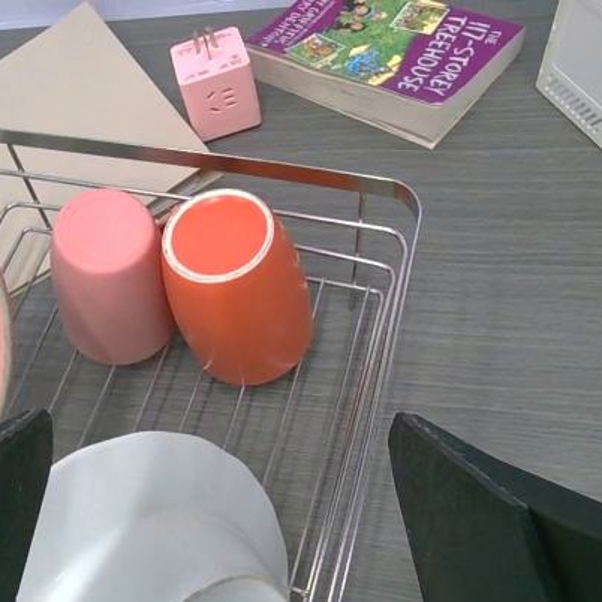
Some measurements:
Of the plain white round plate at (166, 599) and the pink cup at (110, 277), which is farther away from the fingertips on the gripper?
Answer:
pink cup
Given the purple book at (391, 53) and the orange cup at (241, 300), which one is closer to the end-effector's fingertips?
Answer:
orange cup
